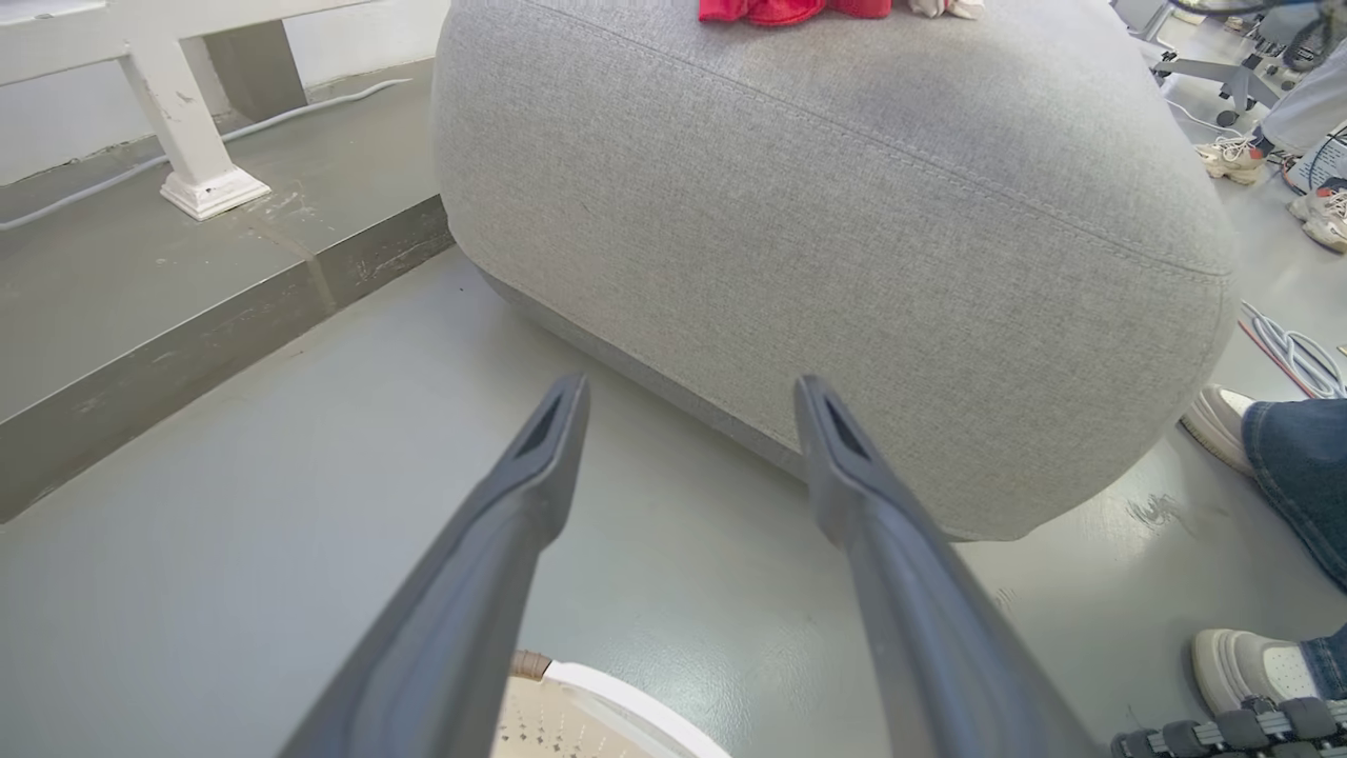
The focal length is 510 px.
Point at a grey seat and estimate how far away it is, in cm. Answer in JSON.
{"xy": [858, 201], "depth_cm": 26.9}
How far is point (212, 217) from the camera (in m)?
0.475
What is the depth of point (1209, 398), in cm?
62.1
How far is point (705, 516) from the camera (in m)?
0.447
